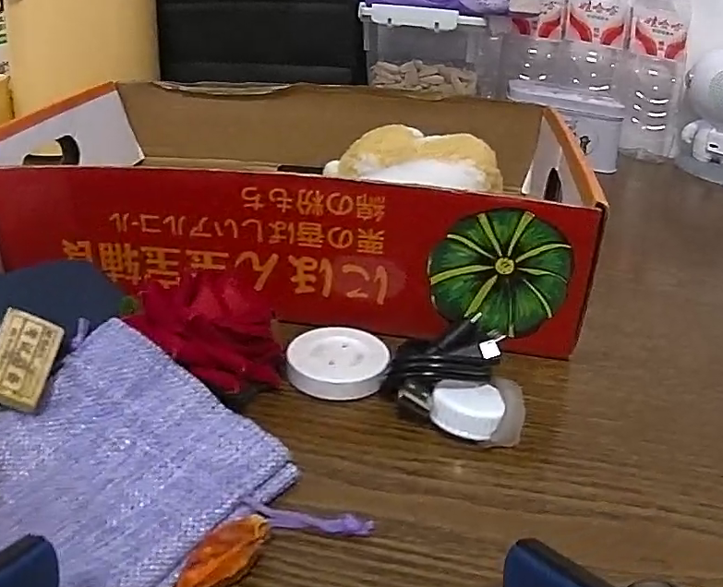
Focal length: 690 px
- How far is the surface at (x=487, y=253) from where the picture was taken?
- Roughly 10.8in.
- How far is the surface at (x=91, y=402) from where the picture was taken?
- Roughly 8.5in.
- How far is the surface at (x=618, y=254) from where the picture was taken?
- Roughly 16.3in.
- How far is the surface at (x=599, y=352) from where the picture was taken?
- Roughly 12.0in.
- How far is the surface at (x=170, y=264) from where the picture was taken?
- Roughly 11.8in.
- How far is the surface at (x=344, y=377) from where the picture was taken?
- Roughly 10.1in.
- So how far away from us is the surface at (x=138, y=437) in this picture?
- Roughly 8.3in.
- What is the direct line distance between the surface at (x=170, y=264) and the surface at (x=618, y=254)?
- Roughly 10.7in.
